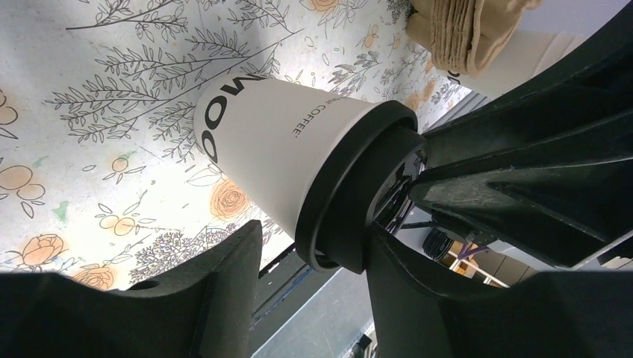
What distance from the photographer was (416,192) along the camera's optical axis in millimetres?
149

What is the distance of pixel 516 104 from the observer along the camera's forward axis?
5.74 inches

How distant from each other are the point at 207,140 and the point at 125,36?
0.064 meters

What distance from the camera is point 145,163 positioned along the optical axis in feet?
0.612

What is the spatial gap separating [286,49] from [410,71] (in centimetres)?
19.3

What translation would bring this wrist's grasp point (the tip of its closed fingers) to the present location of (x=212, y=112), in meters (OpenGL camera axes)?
(-0.058, 0.058, -0.033)

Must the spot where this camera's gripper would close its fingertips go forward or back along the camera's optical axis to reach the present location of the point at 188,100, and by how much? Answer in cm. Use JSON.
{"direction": "forward", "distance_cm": 3.9}

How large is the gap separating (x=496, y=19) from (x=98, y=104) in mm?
340

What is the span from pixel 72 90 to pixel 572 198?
224 millimetres

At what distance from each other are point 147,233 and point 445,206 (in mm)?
183

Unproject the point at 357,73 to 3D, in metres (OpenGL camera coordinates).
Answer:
(0.037, 0.100, -0.294)

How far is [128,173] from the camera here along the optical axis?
182mm

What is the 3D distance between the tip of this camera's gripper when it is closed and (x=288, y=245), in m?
0.203

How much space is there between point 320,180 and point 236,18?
123 millimetres

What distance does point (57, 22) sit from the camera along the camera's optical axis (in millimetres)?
132

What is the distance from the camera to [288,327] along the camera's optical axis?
1.422 feet

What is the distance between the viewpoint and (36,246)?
0.540ft

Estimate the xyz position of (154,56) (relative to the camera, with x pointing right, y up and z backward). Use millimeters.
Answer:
(-84, 65, -164)

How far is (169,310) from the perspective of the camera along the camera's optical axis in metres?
0.054

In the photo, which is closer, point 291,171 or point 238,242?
point 238,242

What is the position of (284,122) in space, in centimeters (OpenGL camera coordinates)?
(-1.6, 2.8, -15.0)

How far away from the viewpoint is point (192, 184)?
0.218 metres

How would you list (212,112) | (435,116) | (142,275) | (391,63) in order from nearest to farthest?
(212,112) → (142,275) → (391,63) → (435,116)

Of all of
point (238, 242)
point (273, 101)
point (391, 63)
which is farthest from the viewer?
point (391, 63)

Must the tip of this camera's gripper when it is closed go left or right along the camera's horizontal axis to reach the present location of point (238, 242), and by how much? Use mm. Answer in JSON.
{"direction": "left", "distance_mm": 25}

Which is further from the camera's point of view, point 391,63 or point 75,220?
point 391,63
